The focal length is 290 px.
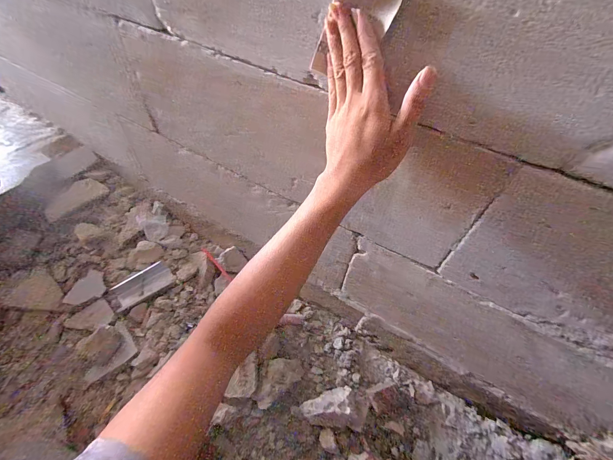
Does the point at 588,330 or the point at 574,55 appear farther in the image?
the point at 588,330

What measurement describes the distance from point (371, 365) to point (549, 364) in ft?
1.161

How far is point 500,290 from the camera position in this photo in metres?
0.388

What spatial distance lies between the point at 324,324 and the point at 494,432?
0.410 metres

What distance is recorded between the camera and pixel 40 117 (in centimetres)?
94.9

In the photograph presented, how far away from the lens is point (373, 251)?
1.558ft

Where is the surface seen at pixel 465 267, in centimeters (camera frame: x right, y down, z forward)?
(21.5, 5.2, 39.4)

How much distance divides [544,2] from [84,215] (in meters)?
1.022

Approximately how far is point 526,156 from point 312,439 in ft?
2.012

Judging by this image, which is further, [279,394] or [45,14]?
[45,14]

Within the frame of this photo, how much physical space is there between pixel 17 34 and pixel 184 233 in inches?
27.89

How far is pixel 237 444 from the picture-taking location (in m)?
0.543

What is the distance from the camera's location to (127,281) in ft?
2.422

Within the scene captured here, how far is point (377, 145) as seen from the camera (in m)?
0.279

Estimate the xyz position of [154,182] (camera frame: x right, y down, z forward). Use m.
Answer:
(-0.470, -0.146, 0.883)

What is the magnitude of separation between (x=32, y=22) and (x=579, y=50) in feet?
3.896

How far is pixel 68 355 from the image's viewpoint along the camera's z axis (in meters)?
0.629

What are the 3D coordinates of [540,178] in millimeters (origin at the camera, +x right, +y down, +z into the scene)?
(222, -48, 280)

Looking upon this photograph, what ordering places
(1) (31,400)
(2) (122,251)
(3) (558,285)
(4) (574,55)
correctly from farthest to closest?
(2) (122,251) → (1) (31,400) → (3) (558,285) → (4) (574,55)

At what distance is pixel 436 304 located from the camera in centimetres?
48.4

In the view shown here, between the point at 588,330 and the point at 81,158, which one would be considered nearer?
the point at 588,330

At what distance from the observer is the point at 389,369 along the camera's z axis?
67.4cm

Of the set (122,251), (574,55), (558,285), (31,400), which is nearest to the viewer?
(574,55)
